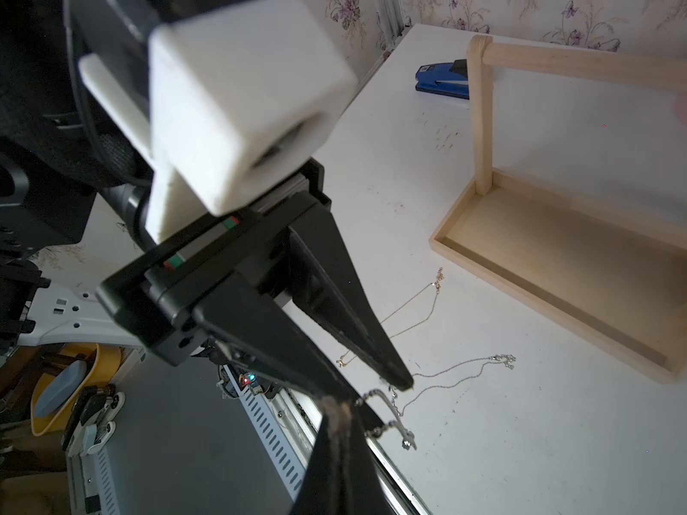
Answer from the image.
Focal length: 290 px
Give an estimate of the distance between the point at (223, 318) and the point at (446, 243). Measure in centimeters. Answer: I'd say 44.5 cm.
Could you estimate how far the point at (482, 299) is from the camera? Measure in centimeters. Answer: It's 43.9 cm away.
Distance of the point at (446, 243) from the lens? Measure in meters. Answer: About 0.489 m.
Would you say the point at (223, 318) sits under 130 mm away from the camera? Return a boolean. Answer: true
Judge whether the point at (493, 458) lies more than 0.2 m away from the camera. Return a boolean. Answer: true
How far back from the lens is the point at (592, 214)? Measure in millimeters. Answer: It's roughly 402 mm from the lens.
